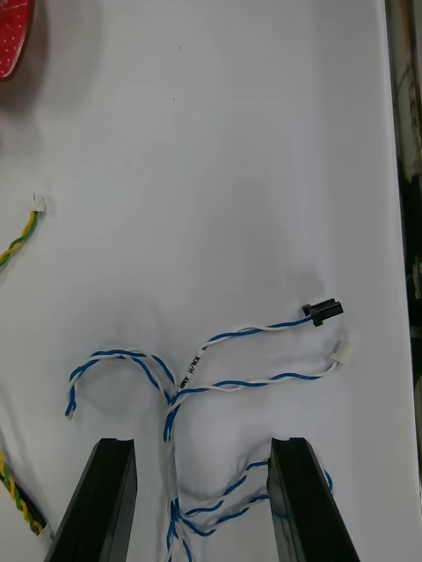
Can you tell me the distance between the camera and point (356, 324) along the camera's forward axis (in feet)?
0.394

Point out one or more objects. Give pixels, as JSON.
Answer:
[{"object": "blue-and-white cable", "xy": [229, 383]}]

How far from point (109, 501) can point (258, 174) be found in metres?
0.101

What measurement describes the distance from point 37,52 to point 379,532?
0.205 m

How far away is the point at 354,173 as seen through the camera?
115mm

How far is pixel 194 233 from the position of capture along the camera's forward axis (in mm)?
115

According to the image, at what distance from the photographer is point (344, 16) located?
11.0cm

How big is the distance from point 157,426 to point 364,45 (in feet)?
0.474

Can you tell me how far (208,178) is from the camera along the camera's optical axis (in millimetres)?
113

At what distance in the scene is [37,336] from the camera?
0.382ft

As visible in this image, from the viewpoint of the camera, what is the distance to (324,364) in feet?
0.397

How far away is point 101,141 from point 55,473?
11.5 cm

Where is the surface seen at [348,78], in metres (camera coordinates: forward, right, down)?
(0.112, 0.047, -0.066)

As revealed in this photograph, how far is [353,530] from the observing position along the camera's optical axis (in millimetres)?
128

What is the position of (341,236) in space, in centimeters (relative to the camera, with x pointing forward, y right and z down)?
(11.7, 4.7, -1.5)
